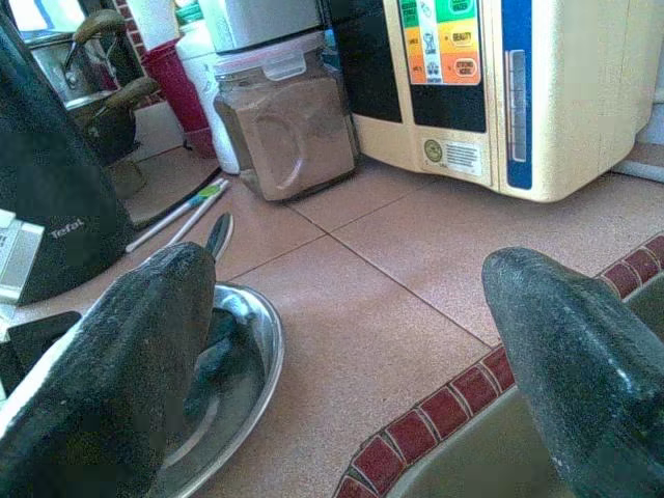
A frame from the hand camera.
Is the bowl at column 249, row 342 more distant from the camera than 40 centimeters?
No

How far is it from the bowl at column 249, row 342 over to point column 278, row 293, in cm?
7.0

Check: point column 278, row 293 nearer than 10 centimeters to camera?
No

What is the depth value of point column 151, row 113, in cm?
71.9

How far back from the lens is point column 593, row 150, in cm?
27.1

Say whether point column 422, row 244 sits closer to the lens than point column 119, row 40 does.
Yes

